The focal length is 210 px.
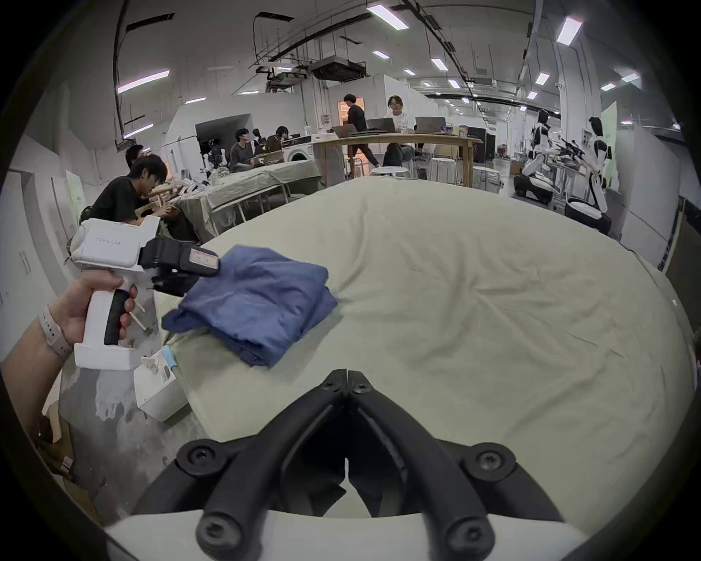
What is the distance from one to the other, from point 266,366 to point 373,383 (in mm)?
127

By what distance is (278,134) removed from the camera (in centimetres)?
278.2

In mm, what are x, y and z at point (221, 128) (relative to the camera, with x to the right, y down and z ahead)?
(-4128, -4888, 4611)

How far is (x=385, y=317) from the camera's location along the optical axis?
0.270 metres

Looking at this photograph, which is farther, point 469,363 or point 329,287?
point 329,287

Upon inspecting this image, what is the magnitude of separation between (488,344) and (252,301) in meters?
0.306

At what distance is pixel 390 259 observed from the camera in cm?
37.9

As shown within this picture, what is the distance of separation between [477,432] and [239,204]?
1.729 metres

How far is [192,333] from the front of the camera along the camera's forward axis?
0.268m

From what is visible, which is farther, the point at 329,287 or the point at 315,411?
the point at 329,287

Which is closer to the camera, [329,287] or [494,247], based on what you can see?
[329,287]

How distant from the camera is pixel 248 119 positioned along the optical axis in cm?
482.5

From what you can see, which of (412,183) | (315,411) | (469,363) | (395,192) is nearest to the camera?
(315,411)

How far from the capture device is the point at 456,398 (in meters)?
0.170

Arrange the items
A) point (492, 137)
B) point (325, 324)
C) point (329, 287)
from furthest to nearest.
point (492, 137)
point (329, 287)
point (325, 324)

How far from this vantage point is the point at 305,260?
407mm

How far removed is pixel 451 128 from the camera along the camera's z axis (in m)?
1.418

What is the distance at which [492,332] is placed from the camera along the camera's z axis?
223 millimetres

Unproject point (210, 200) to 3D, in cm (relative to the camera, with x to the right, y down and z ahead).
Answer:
(-93.1, -53.4, 112.0)

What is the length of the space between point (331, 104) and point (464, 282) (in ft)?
27.994

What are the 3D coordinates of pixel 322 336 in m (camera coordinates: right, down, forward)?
(-0.034, 0.070, 0.253)

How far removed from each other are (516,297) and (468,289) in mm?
85

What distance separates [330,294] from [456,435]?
0.760ft
